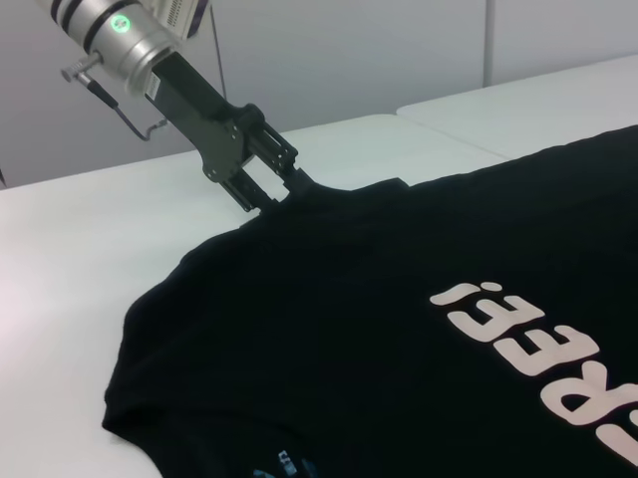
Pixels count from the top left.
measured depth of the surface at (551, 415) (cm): 29.8
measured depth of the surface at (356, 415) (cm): 30.8
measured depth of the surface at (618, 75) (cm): 91.8
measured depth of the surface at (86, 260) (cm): 50.5
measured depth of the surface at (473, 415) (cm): 30.2
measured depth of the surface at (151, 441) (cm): 30.6
